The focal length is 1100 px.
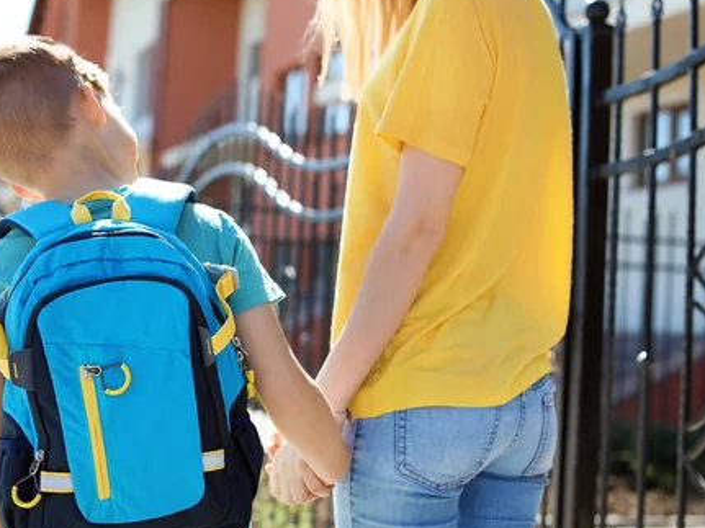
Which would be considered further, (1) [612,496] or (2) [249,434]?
(1) [612,496]

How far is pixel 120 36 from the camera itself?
23.1 meters

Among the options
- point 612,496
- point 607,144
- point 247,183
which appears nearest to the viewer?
point 607,144

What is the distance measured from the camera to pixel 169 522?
4.93 feet

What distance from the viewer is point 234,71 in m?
20.2

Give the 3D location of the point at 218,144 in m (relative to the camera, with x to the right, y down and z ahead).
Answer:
(-0.68, -0.60, 5.53)

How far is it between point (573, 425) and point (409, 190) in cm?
133

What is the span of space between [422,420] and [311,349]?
282 cm

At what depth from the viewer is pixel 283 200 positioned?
14.8 feet

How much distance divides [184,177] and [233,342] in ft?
13.2

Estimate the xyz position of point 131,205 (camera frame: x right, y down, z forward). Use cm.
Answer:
(-33, -9, 163)

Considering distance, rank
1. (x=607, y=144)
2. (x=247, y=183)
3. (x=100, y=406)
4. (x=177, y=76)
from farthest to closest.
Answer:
(x=177, y=76), (x=247, y=183), (x=607, y=144), (x=100, y=406)

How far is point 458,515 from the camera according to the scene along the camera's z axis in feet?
5.74

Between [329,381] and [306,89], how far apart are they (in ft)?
35.1

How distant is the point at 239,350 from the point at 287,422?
135mm

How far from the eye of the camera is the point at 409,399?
166cm

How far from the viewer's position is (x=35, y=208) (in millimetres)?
1631

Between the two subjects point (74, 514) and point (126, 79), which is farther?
point (126, 79)

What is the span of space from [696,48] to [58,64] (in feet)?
5.39

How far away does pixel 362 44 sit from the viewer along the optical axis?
1.94 metres

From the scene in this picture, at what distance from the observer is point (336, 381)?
1.68 meters

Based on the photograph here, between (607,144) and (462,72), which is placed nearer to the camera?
(462,72)

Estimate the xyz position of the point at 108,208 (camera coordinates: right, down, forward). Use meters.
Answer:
(-0.37, -0.08, 1.65)
